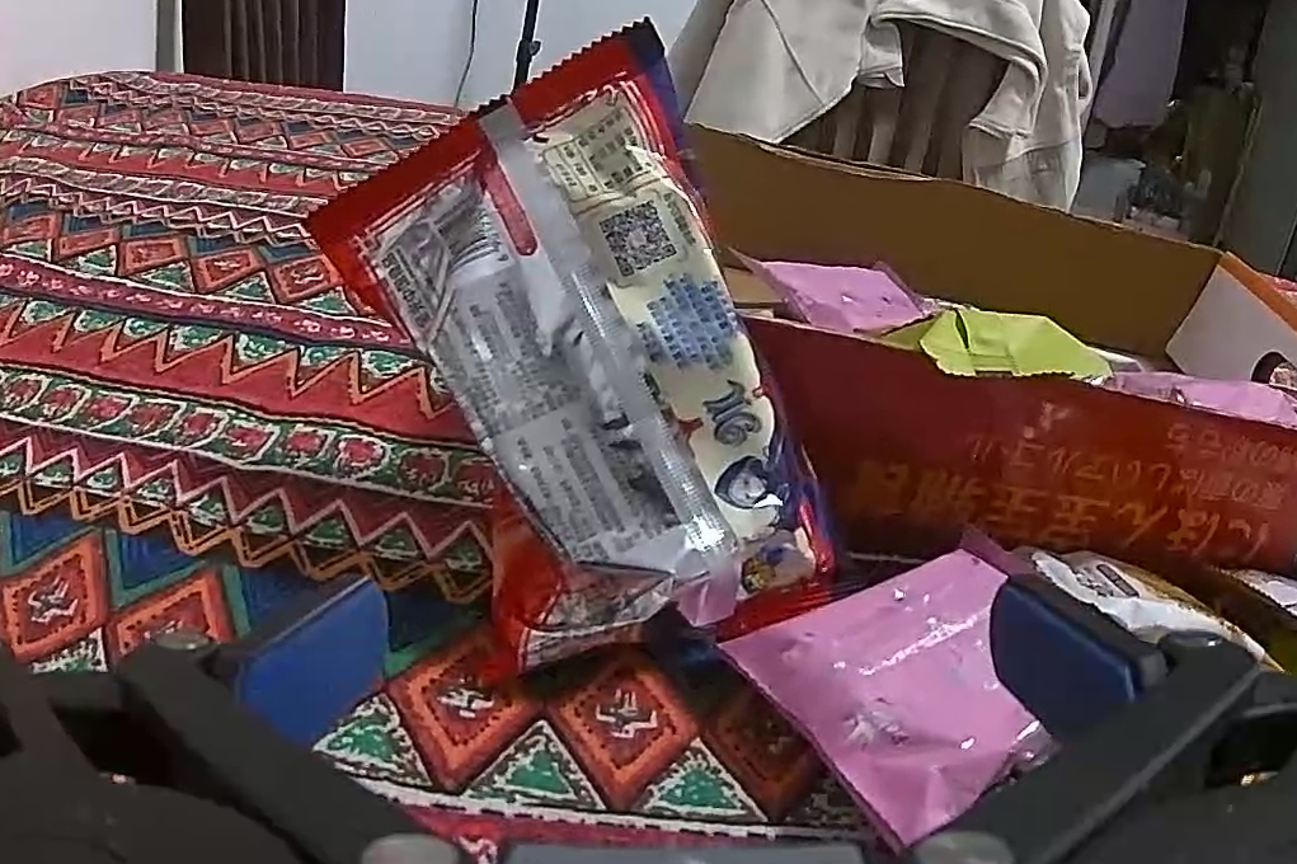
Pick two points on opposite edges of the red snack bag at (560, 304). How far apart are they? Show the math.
True size: about 13.8 cm
Edges: (474, 114), (707, 625)
Size in the image = sqrt((707 - 474)^2 + (625 - 114)^2) = 562 px
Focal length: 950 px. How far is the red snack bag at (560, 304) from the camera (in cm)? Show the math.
Distance = focal length * true size / size in the image = 950 * 13.8 / 562 = 23.3 cm
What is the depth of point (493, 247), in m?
0.22
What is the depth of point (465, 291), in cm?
21.7
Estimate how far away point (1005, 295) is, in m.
0.49
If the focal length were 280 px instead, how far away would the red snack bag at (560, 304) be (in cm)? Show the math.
Distance = focal length * true size / size in the image = 280 * 13.8 / 562 = 6.9 cm
